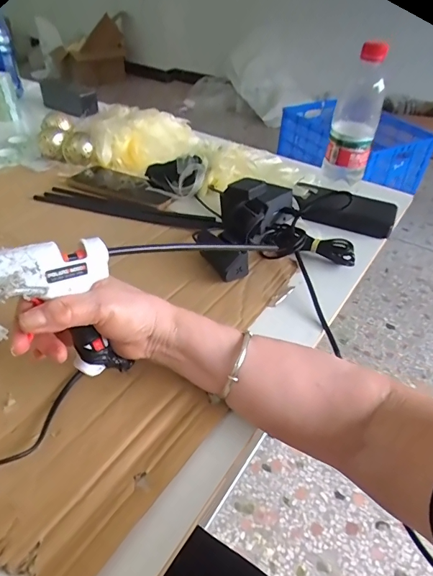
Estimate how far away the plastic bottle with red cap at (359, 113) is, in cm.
57.4
